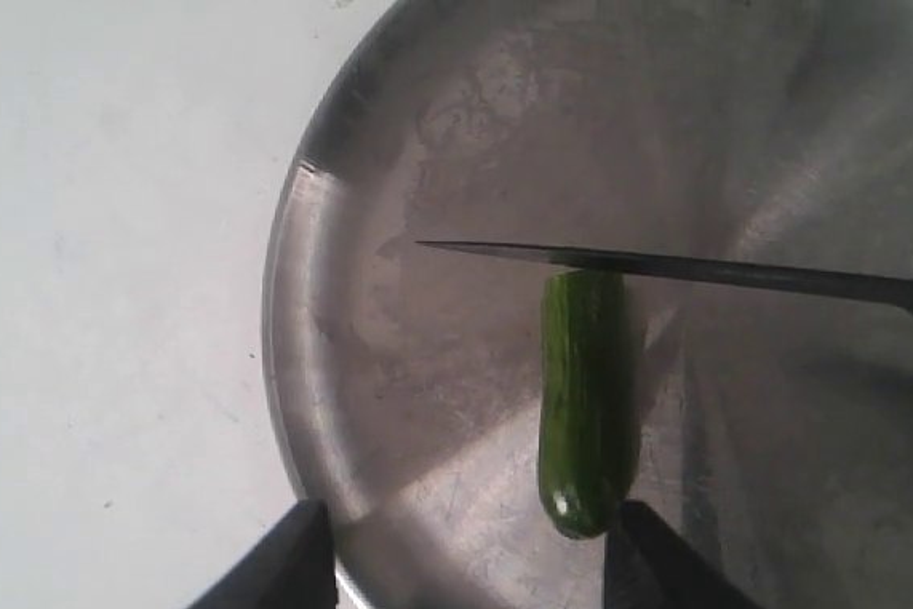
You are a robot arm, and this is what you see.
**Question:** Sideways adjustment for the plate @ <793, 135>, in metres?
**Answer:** right: 0.10

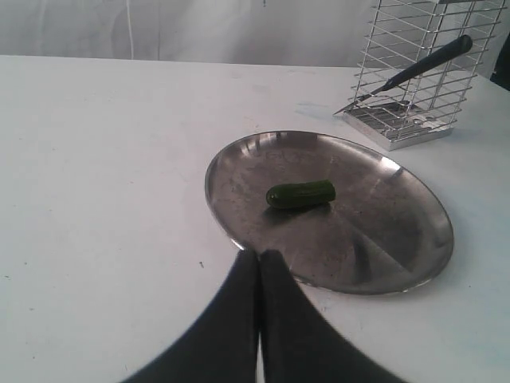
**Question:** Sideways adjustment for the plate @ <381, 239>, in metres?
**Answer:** right: 0.12

